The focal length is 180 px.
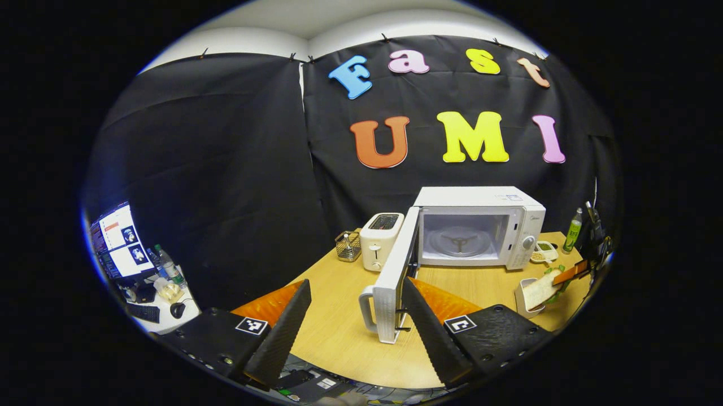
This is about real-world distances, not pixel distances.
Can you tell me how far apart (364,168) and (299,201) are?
0.389 meters

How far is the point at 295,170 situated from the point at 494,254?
960 millimetres

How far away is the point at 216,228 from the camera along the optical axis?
61.7 cm

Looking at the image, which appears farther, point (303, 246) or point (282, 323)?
point (303, 246)

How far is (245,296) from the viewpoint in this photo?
0.697 meters

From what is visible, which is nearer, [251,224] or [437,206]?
[437,206]

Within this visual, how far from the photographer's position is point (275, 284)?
0.823 m

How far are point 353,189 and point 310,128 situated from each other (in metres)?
0.471

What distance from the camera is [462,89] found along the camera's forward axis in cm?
61.1

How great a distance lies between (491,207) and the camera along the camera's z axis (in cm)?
39.1

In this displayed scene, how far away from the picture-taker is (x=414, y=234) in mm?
370

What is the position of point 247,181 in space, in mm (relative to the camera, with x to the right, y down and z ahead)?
(-516, -125, 707)

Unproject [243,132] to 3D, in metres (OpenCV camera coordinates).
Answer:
(-0.549, -0.390, 0.651)

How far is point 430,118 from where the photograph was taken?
2.399 ft

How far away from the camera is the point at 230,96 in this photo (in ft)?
1.783

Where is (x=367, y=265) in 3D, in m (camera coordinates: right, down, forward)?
(0.025, 0.224, 0.560)

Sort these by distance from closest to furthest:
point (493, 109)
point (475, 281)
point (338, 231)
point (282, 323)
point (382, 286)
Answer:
point (282, 323), point (382, 286), point (475, 281), point (493, 109), point (338, 231)

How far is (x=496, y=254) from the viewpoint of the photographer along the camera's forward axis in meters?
0.445

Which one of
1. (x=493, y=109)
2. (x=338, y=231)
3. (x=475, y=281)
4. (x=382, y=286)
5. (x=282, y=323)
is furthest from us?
(x=338, y=231)

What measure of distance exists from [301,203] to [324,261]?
1.308ft

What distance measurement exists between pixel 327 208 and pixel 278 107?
712mm

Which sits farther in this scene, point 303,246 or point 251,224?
point 303,246

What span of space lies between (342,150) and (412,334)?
0.923 meters
